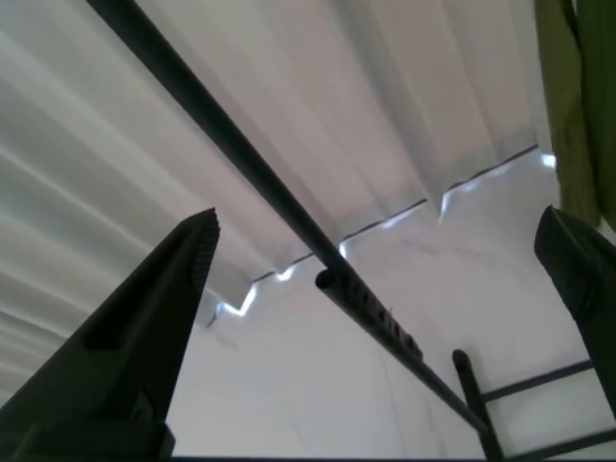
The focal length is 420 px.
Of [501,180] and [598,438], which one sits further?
[501,180]

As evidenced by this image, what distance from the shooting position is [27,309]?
144.0 centimetres

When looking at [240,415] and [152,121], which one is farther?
[240,415]

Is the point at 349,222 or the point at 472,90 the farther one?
the point at 349,222

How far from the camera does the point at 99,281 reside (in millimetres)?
1408

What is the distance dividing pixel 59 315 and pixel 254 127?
3.203 ft

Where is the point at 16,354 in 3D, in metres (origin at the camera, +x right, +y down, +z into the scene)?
(-1.066, 0.455, 1.609)

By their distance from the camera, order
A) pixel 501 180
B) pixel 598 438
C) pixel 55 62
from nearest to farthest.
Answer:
pixel 598 438 → pixel 55 62 → pixel 501 180

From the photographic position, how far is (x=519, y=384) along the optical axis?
3.042 feet

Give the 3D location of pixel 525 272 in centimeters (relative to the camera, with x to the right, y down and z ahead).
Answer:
(58.7, 11.3, 107.3)

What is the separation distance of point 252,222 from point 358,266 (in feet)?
1.235

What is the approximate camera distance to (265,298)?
1525 millimetres

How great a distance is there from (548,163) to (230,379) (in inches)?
48.25

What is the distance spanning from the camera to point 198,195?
125.0 centimetres

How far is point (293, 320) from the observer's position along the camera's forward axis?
1397 mm

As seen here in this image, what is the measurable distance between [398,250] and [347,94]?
0.533m

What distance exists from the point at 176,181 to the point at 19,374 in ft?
3.710

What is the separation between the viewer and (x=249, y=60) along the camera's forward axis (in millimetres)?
981

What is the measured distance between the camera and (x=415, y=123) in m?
1.156

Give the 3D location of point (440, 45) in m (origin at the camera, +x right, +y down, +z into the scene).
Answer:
(0.330, -0.460, 1.005)

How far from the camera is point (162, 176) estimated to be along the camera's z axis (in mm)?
1187

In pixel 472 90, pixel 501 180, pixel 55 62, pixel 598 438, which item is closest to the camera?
pixel 598 438

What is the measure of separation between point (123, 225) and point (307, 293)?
1.988 ft
